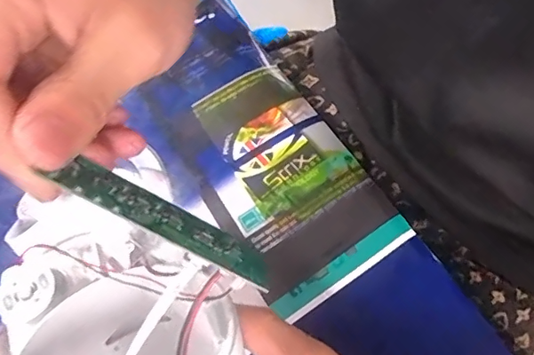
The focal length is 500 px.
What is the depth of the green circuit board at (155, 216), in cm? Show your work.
Opposite edges: (43, 172), (268, 287)
True size: about 8.3 cm
Size in pixels = sqrt((268 - 43)^2 + (287 - 172)^2) = 253 px
Distance from the camera = focal length * true size / size in pixels = 500 * 8.3 / 253 = 16.4 cm
